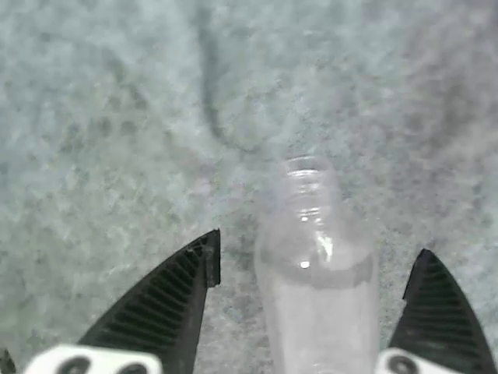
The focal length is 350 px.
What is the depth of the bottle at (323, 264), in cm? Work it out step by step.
Real span ≈ 5.2 cm
Edge pixels: (255, 266), (377, 264)
Apparent span = √((377 − 255)² + (266 − 264)²) = 122 px
Distance = focal length × real span ÷ apparent span = 350 × 5.2 ÷ 122 = 14.9 cm
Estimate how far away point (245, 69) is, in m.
0.12
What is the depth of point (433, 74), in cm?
12.1
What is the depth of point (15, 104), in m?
0.12
